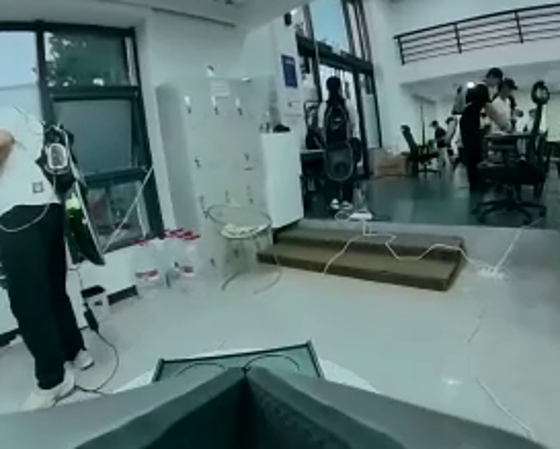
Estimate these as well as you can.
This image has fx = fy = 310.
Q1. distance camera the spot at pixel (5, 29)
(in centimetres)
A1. Approximately 179.4 cm.

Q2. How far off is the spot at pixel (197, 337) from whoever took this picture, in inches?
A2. It's 74.6 in away.

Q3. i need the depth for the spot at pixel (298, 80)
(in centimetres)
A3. Close to 438.9 cm.

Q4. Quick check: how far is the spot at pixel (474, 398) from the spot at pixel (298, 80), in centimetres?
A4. I'd say 439.3 cm.

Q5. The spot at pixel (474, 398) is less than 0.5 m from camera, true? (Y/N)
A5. N

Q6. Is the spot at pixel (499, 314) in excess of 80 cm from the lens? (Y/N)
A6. Y

